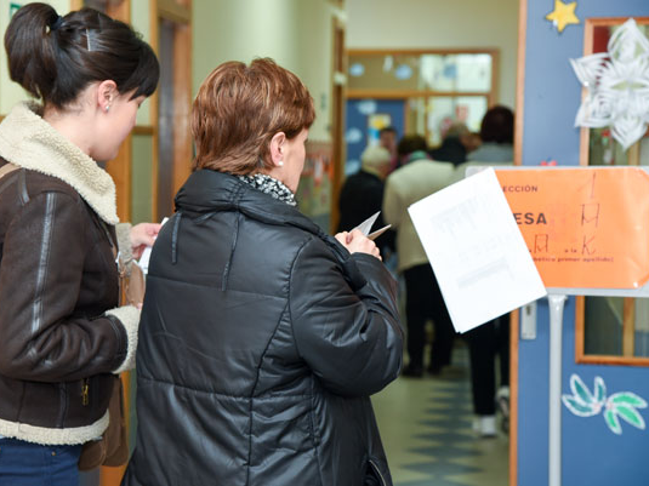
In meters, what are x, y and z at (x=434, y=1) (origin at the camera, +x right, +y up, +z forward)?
(1.43, 3.13, 11.82)

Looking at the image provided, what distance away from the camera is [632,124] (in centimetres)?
305

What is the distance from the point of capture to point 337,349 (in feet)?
5.29

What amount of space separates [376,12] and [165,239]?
10752 millimetres

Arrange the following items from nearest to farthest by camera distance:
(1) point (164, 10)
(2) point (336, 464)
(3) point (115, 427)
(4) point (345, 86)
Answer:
(2) point (336, 464)
(3) point (115, 427)
(1) point (164, 10)
(4) point (345, 86)

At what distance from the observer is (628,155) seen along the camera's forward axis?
3.12 metres

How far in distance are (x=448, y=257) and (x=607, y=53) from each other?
1.07 m

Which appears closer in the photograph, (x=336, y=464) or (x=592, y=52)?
(x=336, y=464)

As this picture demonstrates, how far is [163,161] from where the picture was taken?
4.32m

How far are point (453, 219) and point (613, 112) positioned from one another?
0.93 metres

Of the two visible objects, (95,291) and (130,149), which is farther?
(130,149)

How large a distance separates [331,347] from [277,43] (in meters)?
5.12

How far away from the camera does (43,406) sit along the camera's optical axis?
5.84ft

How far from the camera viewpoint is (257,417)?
5.48 ft

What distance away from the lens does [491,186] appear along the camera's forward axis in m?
2.46

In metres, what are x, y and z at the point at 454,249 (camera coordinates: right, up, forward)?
(0.35, -0.02, 2.48)

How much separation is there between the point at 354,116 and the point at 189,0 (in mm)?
8778

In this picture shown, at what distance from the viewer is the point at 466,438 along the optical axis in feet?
16.8

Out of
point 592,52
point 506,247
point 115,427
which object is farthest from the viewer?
point 592,52

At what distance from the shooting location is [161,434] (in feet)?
5.84

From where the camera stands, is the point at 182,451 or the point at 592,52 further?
the point at 592,52

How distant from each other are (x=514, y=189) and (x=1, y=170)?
1476mm

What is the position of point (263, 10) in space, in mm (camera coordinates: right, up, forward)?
(-400, 1535, 6013)
